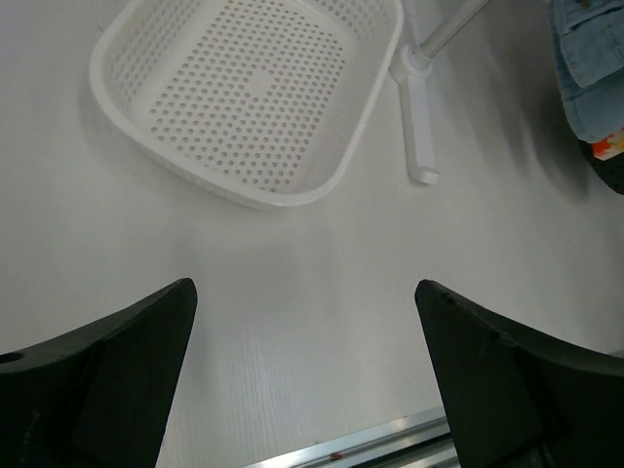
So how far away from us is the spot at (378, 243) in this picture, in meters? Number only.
0.45
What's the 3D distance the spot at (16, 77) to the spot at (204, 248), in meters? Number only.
0.24
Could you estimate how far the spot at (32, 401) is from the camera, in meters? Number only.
0.06
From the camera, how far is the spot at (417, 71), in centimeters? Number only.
52
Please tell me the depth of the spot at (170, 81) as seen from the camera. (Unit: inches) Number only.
16
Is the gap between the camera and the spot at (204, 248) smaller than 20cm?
No
